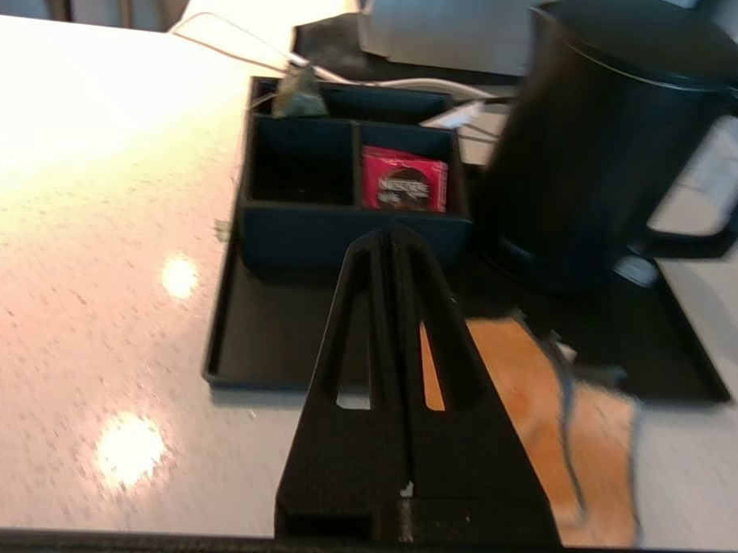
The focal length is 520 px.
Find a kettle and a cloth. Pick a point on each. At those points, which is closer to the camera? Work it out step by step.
Kettle: at (642, 72), depth ≈ 28.5 cm
Cloth: at (574, 417), depth ≈ 32.4 cm
Compare the depths: 28.5 < 32.4
Answer: kettle
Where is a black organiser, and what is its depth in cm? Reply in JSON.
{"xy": [301, 209], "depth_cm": 34.6}
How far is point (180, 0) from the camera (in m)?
1.454
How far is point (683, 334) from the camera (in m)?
0.396
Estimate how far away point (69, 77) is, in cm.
53.2
